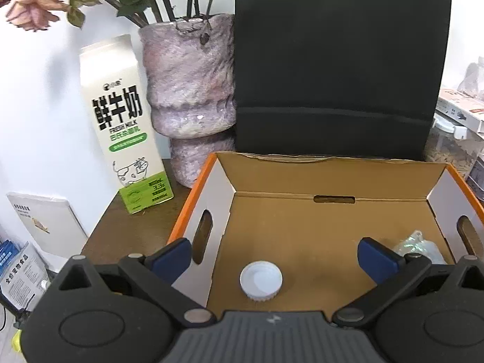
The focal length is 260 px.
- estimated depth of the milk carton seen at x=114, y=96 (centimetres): 24.6
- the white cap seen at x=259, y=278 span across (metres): 0.041
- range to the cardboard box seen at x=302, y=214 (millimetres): 335
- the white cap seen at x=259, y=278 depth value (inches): 9.4
